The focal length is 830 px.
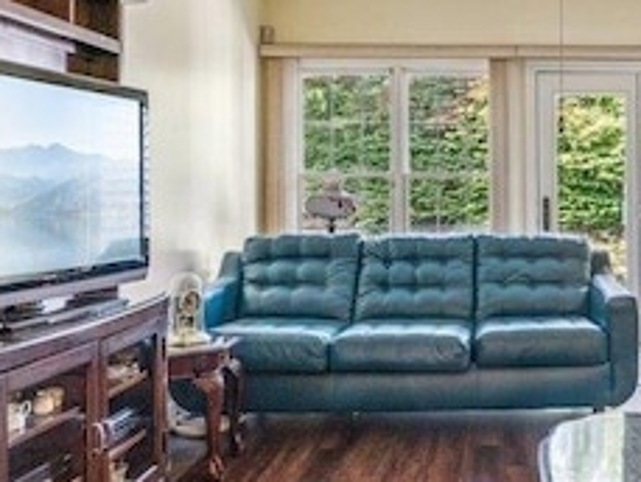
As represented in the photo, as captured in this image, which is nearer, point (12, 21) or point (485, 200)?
point (12, 21)

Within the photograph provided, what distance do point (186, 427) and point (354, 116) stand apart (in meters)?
2.54

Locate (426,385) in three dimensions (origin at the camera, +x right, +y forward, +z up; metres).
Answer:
(0.51, 3.96, -0.68)

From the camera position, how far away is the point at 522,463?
3.59 meters

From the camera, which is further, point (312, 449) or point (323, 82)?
point (323, 82)

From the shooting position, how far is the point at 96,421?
2.77 metres

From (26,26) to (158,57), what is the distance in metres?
1.34

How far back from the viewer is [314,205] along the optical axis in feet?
17.1

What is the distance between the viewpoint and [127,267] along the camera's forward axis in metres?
3.23

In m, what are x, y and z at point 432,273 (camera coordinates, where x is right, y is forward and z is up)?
(0.62, 4.55, -0.17)

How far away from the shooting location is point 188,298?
12.8ft

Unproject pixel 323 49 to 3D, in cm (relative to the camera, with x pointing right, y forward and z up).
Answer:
(5, 583, 132)

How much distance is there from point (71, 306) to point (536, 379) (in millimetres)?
2021

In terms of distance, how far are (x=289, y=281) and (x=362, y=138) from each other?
1669 mm

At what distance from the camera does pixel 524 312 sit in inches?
170

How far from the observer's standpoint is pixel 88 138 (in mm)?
2946

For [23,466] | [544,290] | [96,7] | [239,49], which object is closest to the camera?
[23,466]

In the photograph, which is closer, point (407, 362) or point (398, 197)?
point (407, 362)

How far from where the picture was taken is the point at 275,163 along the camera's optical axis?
6.06 m

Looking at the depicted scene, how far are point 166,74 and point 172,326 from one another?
4.21ft

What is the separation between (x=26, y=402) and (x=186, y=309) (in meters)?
1.37

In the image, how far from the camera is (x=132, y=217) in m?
3.27

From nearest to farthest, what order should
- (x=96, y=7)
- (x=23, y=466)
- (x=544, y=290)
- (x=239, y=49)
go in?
(x=23, y=466) → (x=96, y=7) → (x=544, y=290) → (x=239, y=49)
